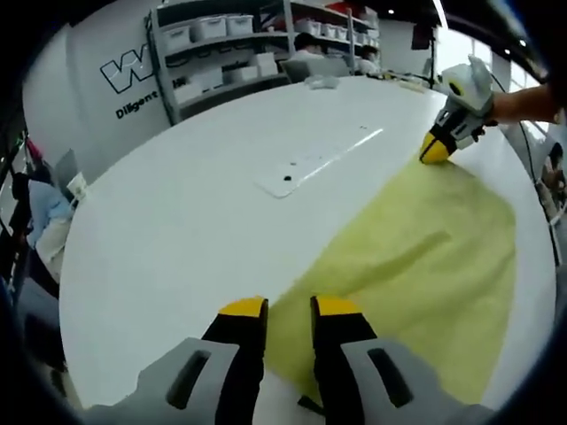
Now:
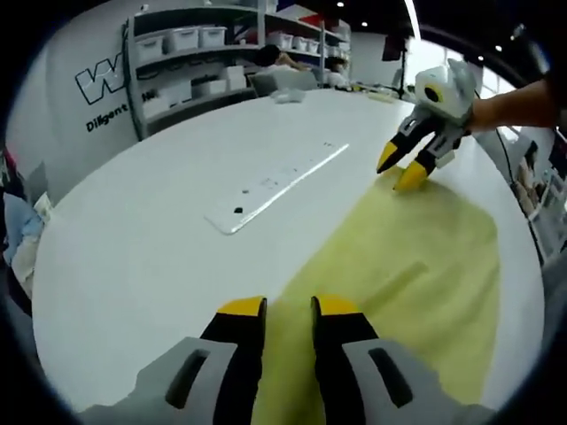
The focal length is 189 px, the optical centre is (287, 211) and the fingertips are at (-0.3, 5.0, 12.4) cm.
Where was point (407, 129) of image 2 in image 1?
[442, 120]
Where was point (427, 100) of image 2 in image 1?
[452, 93]
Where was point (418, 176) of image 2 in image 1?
[440, 153]
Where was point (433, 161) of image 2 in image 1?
[454, 143]
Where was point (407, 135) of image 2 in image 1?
[441, 125]
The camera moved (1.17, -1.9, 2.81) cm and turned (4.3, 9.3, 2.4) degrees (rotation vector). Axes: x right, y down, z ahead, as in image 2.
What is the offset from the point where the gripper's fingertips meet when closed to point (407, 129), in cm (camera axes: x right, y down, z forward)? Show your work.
Match in image 1: (442, 120)
Lens distortion: too large to triangulate
Depth ≈ 20.1 cm
Right of the camera ≈ 16.6 cm
Down from the camera ≈ -11.3 cm
From the fingertips = (right, down, depth) − fingertips = (16.6, -11.3, 20.1) − (-0.3, 5.0, 12.4) = (16.9, -16.3, 7.7) cm
Would closing now pinch that exact spot? no
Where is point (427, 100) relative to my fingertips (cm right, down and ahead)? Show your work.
Match in image 1: (452, 93)
Lens distortion: too large to triangulate
Depth ≈ 15.6 cm
Right of the camera ≈ 17.8 cm
Down from the camera ≈ -14.1 cm
From the fingertips = (right, down, depth) − fingertips = (17.8, -14.1, 15.6) − (-0.3, 5.0, 12.4) = (18.1, -19.1, 3.2) cm
Would closing now pinch that exact spot? no
